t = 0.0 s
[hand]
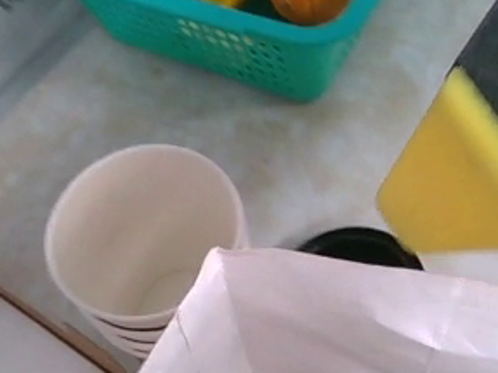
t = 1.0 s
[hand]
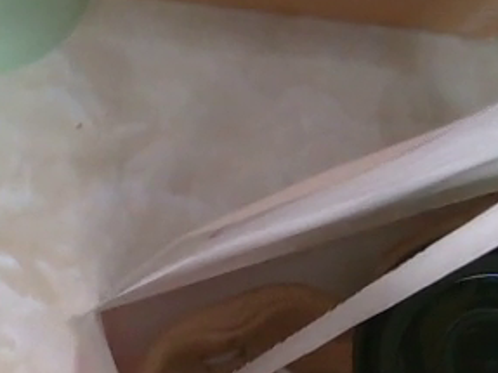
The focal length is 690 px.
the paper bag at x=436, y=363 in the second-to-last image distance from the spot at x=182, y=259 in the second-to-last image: 22.3cm
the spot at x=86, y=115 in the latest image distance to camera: 32.8cm
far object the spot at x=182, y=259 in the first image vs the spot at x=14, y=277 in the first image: The spot at x=14, y=277 in the first image
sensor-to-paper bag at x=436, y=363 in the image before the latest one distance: 18.4cm
